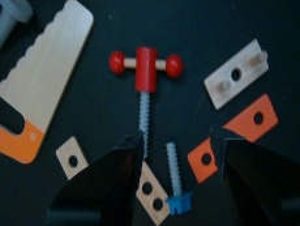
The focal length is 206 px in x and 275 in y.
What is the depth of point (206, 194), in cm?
24.7
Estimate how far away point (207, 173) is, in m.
0.243
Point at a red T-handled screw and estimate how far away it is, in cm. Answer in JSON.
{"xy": [144, 67], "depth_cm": 22.7}
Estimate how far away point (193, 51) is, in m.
0.245
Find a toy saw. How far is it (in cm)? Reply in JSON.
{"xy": [46, 64], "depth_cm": 24.4}
